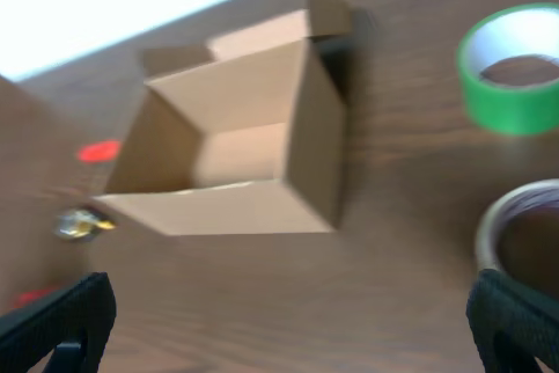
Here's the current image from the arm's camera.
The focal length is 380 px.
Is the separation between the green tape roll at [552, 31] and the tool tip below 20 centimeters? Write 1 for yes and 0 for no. 0
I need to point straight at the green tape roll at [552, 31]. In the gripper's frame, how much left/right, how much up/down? 20.7 centimeters to the right / 4.3 centimeters up
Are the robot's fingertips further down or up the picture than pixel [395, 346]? up
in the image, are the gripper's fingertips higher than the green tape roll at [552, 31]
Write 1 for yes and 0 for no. 0
